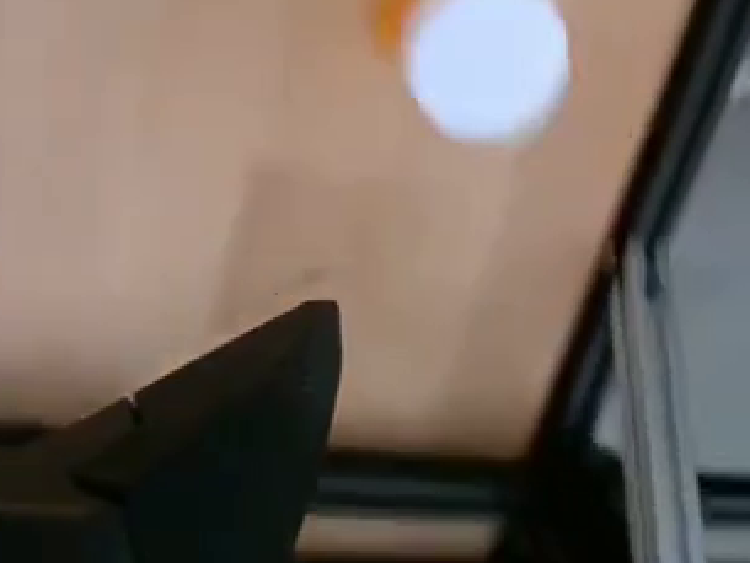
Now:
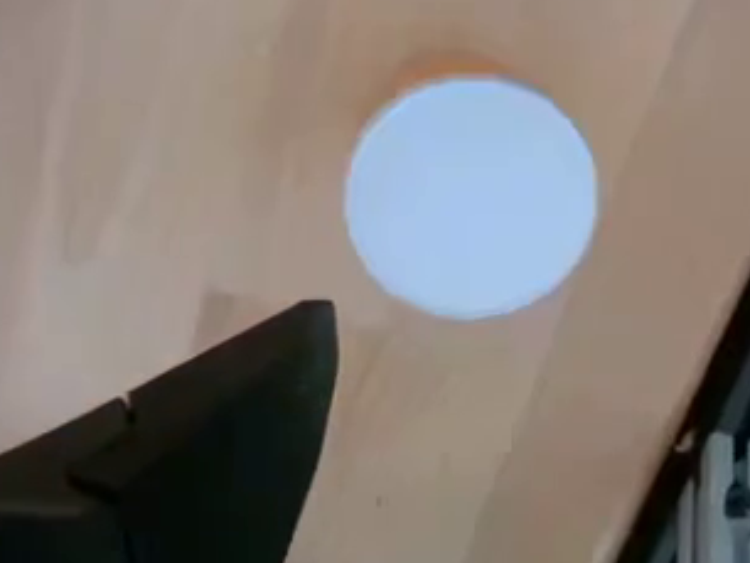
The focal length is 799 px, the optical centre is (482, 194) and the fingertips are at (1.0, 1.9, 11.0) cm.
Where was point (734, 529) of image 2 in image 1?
[652, 309]
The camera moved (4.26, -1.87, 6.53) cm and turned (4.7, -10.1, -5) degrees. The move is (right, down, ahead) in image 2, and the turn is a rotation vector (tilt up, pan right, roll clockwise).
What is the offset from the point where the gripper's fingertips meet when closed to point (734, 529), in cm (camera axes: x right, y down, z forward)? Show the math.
Match in image 1: (652, 309)
Lens distortion: small
Without the rotation = (652, 309) rotated by (-4.7, 10.1, 5) degrees = (796, 407)
Parallax in y = 407 − 529 = -122 px
Pixels from centre = 407 − 194 = 213 px
Depth = (focal length × move down − pixels from centre × move ahead) ÷ parallax = (799 × (-1.87) − 213 × 6.53) ÷ (-122) = (-1494.13 − 1390.89) ÷ (-122) = -2885.02 ÷ (-122) = 23.6 cm
Right of the camera = (x − centre x) × depth ÷ focal length = (734 − 482) × 23.6 ÷ 799 = 7.4 cm
Down from the camera = (y − centre y) × depth ÷ focal length = (529 − 194) × 23.6 ÷ 799 = 9.9 cm
From the fingertips = (right, down, depth) − fingertips = (7.4, 9.9, 23.6) − (1.0, 1.9, 11.0) = (6.4, 8.0, 12.6) cm
Between the fingers? no
